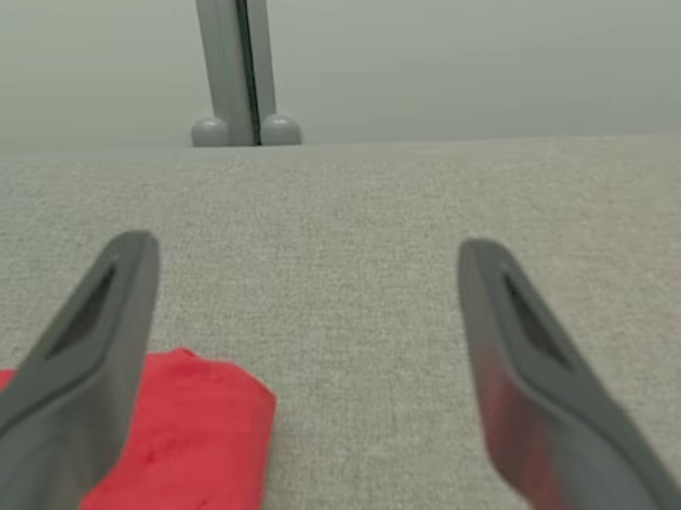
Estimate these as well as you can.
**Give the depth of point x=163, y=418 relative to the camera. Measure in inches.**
About 9.2 inches.

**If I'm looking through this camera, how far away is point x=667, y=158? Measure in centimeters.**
About 42.5 centimeters.

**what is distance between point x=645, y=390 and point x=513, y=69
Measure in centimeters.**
About 47.6 centimeters.

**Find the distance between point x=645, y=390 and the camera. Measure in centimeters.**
About 28.3 centimeters.

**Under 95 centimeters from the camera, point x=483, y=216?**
Yep.

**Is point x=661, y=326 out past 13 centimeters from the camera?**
Yep.

